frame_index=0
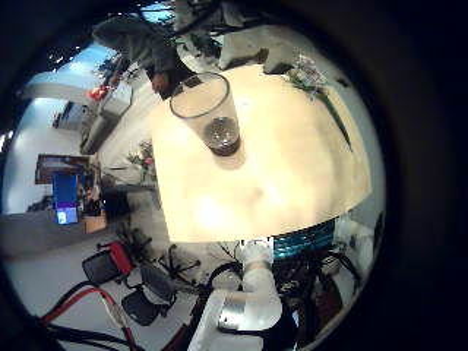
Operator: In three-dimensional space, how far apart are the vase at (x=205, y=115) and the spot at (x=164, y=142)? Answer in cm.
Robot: about 40.9 cm
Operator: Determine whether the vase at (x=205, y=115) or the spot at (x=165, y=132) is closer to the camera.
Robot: the vase at (x=205, y=115)
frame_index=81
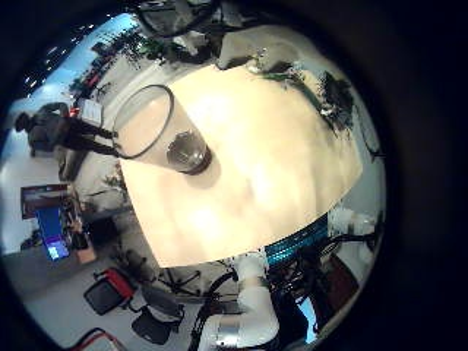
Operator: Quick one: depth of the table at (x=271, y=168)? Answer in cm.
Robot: about 28.4 cm
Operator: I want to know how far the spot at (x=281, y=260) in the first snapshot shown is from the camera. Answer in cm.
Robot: about 34.6 cm
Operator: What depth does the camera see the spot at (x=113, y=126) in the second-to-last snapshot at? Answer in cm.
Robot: about 205.1 cm
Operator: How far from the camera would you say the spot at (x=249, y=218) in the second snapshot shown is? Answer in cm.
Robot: about 31.8 cm
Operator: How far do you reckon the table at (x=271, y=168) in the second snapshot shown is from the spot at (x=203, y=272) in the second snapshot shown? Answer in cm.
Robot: about 143.8 cm
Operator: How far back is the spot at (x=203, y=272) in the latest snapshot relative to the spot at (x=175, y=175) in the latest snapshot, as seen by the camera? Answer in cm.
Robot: about 83.0 cm
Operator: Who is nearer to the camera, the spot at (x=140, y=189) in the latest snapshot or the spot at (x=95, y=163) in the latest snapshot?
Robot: the spot at (x=140, y=189) in the latest snapshot
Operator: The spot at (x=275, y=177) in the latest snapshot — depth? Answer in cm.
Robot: about 28.2 cm
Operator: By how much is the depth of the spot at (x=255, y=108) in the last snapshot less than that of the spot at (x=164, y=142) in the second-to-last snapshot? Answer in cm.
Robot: 22.6 cm
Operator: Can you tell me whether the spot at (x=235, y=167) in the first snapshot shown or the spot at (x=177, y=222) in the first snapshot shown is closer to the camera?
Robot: the spot at (x=235, y=167) in the first snapshot shown
